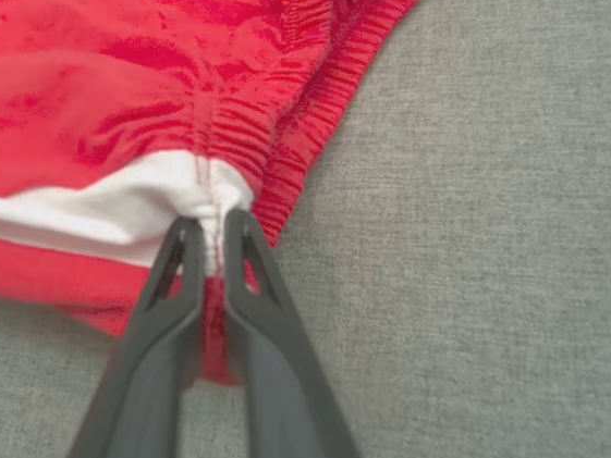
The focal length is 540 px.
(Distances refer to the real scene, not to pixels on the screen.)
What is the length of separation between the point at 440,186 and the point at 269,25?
0.085 m

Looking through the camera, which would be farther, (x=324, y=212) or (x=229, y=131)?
(x=324, y=212)

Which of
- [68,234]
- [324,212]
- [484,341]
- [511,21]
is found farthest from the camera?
[511,21]

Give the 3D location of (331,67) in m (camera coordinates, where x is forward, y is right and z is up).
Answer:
(0.182, 0.009, 0.054)

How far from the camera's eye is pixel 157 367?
0.071 m

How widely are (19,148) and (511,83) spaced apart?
14.7cm

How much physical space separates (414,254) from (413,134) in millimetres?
40

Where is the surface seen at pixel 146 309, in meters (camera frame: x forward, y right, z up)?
(0.080, -0.024, -0.012)

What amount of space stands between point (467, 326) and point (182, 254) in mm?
83

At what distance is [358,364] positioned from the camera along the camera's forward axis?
0.147m

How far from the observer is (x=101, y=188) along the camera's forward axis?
0.358 feet

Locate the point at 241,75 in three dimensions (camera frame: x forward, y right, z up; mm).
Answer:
(171, -20, 50)

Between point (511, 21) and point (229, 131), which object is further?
point (511, 21)

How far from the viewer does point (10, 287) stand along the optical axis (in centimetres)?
11.9

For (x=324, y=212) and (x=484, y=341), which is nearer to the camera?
(x=484, y=341)

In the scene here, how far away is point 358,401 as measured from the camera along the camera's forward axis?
0.471ft

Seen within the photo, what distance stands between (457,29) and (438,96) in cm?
3.0

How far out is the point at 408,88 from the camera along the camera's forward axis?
0.182 meters

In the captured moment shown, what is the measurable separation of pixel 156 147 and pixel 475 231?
90 millimetres

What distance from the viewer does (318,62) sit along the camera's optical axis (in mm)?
171

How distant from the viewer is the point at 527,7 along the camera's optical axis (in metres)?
0.191

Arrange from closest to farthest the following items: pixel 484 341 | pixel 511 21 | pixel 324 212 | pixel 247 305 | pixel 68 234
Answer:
pixel 247 305, pixel 68 234, pixel 484 341, pixel 324 212, pixel 511 21

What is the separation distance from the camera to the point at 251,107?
12.5cm
